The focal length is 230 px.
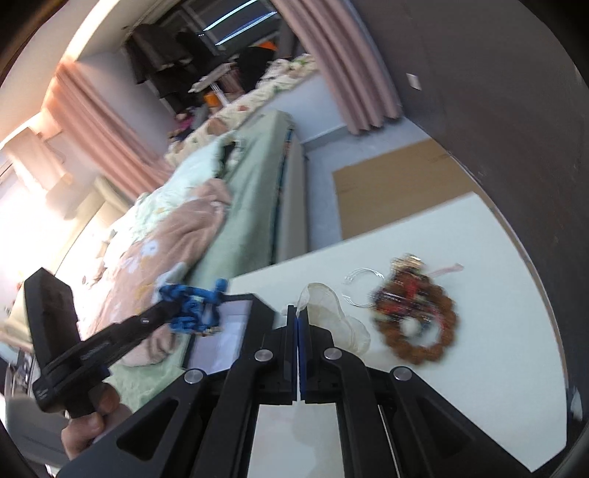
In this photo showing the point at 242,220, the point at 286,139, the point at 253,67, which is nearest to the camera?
the point at 242,220

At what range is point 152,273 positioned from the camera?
0.47m

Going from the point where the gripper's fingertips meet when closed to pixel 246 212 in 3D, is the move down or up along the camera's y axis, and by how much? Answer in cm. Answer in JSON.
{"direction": "up", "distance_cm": 14.2}

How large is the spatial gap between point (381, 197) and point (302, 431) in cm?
100.3

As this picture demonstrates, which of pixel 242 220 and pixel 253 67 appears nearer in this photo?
pixel 242 220

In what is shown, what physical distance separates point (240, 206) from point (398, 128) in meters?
1.34

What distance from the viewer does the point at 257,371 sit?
0.07m

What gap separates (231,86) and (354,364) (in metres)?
2.54

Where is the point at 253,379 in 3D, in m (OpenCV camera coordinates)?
(-0.013, 0.043, 0.066)

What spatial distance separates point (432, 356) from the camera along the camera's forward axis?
166mm

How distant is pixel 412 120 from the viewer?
1235mm

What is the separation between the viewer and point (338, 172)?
130.1 cm

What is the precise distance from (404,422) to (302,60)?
1.76 meters

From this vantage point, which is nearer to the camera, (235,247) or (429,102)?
(235,247)

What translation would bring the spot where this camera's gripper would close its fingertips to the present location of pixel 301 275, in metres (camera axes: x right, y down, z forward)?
(0.009, -0.002, 0.207)

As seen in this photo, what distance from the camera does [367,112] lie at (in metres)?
1.28

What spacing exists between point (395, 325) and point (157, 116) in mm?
2734

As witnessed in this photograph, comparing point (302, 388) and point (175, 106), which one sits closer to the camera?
point (302, 388)

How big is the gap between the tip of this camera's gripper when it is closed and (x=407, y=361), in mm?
148

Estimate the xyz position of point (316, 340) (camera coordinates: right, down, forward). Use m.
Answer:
(0.010, 0.038, 0.092)

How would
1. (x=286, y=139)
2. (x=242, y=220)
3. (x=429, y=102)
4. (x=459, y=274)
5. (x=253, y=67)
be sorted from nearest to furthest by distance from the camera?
(x=459, y=274) < (x=242, y=220) < (x=429, y=102) < (x=286, y=139) < (x=253, y=67)

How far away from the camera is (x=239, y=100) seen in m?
1.39

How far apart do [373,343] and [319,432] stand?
0.384ft

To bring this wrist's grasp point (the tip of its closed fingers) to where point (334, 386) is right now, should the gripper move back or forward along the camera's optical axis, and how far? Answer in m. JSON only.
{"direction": "back", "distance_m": 0.061}

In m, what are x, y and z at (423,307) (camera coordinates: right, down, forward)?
(0.129, 0.056, 0.195)

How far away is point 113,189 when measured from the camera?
1.82m

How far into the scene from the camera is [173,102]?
1.59 metres
